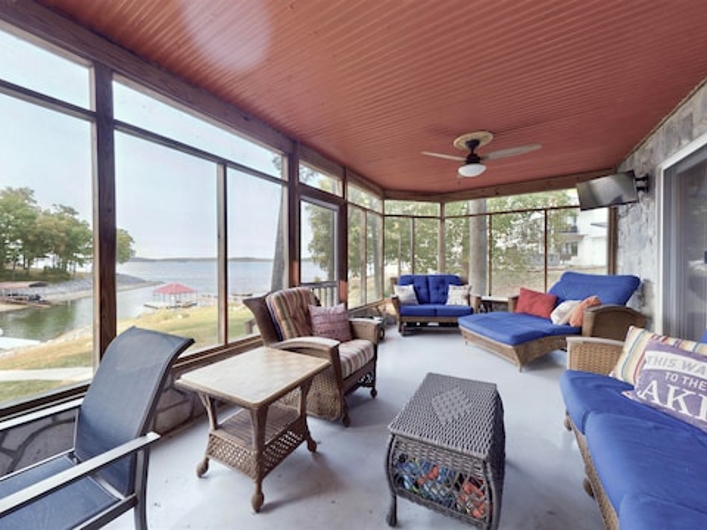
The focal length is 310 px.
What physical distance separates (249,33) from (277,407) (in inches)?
91.1

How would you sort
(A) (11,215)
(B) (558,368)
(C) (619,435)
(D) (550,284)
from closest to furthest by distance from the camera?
1. (C) (619,435)
2. (A) (11,215)
3. (B) (558,368)
4. (D) (550,284)

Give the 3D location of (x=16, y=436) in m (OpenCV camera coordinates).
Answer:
(-1.64, 0.84, 1.53)

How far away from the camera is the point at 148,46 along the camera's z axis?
78.5 inches

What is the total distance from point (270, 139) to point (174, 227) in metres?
1.35

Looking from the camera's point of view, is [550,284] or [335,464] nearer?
[335,464]

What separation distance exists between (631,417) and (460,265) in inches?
183

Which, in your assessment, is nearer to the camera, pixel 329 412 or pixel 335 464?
pixel 335 464

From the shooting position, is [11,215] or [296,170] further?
[296,170]

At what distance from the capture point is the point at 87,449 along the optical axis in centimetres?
123

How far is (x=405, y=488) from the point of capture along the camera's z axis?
53.8 inches

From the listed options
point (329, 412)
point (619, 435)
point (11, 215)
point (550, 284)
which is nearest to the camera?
point (619, 435)

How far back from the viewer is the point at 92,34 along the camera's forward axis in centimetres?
184

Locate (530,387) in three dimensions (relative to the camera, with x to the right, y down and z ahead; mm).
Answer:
(1623, 1124, 2829)

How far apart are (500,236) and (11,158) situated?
5.91 m

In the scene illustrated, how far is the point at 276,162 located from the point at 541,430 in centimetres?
332

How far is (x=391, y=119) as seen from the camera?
2.97 metres

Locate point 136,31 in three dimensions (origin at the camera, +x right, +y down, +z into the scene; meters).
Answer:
(-1.30, -1.40, 1.87)

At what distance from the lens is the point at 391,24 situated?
5.79 feet

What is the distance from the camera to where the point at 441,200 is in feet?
19.2

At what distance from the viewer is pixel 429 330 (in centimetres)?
500

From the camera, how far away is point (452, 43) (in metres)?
1.92

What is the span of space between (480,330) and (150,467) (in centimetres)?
331
